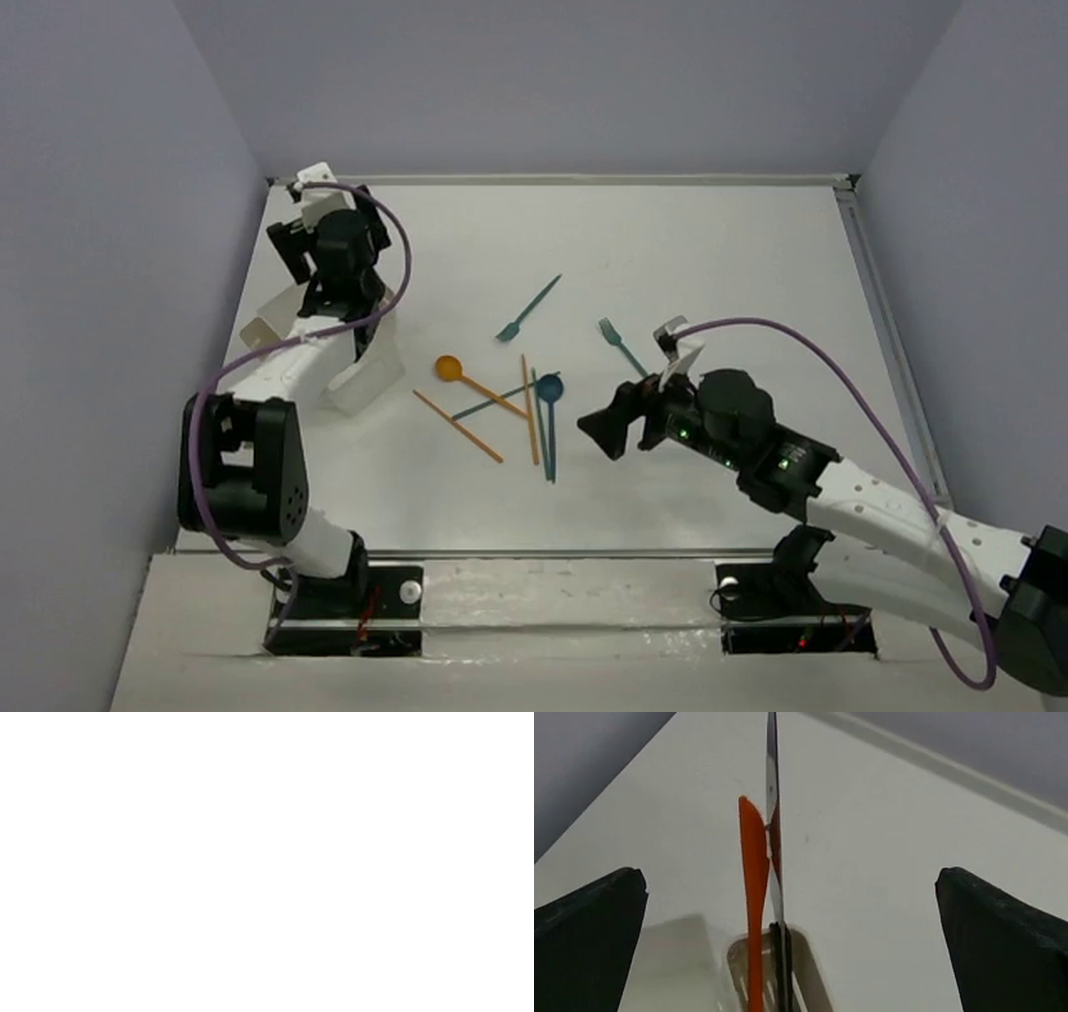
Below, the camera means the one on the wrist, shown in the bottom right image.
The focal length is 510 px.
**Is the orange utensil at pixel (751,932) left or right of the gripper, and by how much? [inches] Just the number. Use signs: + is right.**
-0.8

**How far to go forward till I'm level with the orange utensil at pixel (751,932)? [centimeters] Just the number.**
3.0

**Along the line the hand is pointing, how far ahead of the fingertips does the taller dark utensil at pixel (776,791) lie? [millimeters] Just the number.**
52

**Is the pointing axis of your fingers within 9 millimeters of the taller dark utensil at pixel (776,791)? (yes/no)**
no

